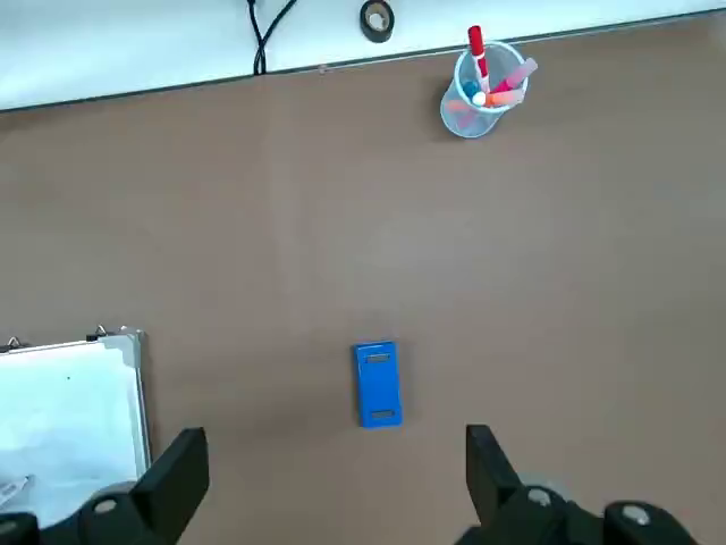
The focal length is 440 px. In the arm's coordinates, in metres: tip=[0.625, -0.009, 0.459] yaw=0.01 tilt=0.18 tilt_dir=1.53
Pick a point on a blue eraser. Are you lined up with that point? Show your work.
Blue eraser: at (377, 362)
Going straight down, the gripper lands at: (356, 334)
Gap right in the image ≈ 0.027 m
Gap up in the image ≈ -0.034 m
Image right, in the arm's axes = (cos(yaw), sin(yaw)) = (cos(0.01), sin(0.01)) = (1.000, 0.010)
Image up, in the arm's axes = (-sin(yaw), cos(yaw)) = (-0.010, 1.000)
Move = gap right × image right + gap up × image up = 0.027 × (1.000, 0.010) + (-0.034) × (-0.010, 1.000) = (0.027, -0.034) m
Goal = tip + move = (0.625, -0.009) + (0.027, -0.034) = (0.652, -0.043) m
Length of the move = √(0.027² + (-0.034)²) = 0.043 m
Lined up (within 0.02 m)? 0.043 ≥ 0.02, so no
